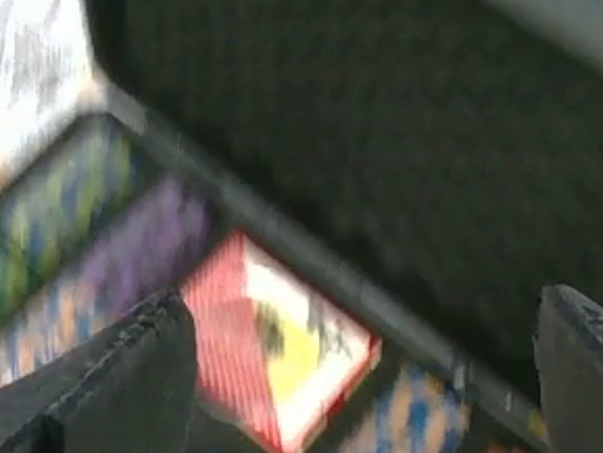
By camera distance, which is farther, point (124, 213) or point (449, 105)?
point (124, 213)

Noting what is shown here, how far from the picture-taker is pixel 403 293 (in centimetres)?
42.8

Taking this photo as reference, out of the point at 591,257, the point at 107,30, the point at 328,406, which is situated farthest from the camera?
the point at 107,30

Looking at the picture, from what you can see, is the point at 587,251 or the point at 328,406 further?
the point at 328,406

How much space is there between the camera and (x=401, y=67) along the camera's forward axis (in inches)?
13.27

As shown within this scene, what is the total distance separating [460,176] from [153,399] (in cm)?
25.5

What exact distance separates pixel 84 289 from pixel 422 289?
0.16m

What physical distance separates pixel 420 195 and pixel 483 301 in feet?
0.19

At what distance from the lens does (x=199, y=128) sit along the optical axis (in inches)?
18.52

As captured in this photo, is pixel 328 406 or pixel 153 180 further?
pixel 153 180

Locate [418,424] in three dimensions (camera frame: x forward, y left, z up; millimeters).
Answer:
(392, -51, -86)

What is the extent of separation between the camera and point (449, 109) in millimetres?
335

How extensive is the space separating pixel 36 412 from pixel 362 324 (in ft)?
1.11

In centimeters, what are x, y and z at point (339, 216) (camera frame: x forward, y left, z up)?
(43.8, -1.9, 0.5)

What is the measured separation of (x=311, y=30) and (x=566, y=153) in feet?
0.38

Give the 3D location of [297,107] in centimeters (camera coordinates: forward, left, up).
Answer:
(40.6, 0.1, 5.4)

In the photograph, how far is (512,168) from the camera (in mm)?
332

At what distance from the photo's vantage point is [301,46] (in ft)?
1.21

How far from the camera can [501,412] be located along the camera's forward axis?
1.320 ft

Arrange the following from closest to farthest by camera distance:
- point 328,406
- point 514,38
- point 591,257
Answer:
point 514,38, point 591,257, point 328,406

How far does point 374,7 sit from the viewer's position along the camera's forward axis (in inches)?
12.52

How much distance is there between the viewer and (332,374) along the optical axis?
1.346ft

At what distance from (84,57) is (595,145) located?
37.4 cm
